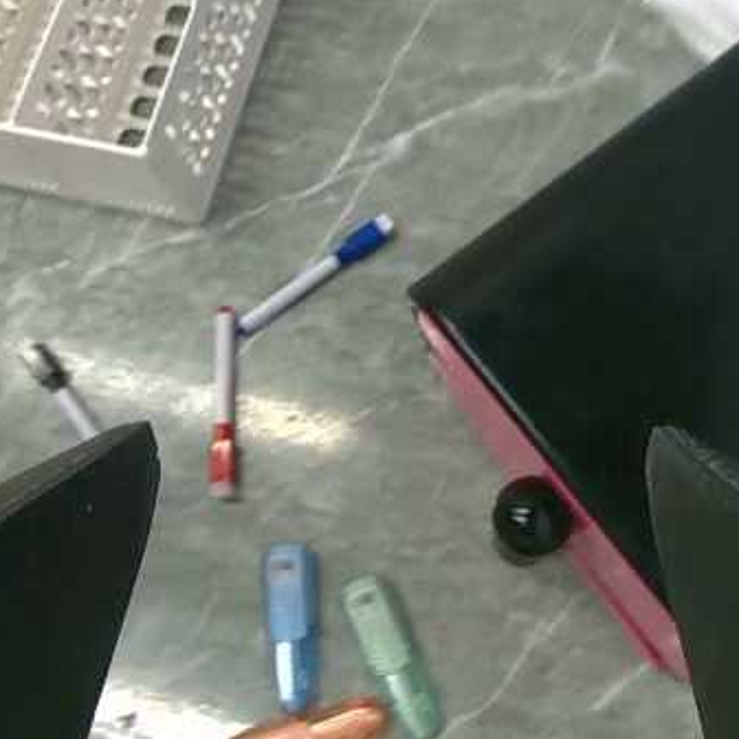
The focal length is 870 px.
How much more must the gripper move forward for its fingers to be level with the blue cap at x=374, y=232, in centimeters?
29.3 cm
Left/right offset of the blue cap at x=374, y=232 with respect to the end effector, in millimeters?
left: 28 mm
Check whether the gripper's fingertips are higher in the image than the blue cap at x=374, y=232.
no
